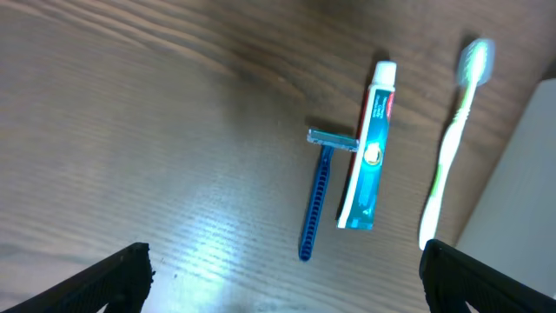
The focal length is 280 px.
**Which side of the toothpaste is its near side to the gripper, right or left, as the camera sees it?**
Left.

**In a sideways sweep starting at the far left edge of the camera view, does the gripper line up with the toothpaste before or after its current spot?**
After.

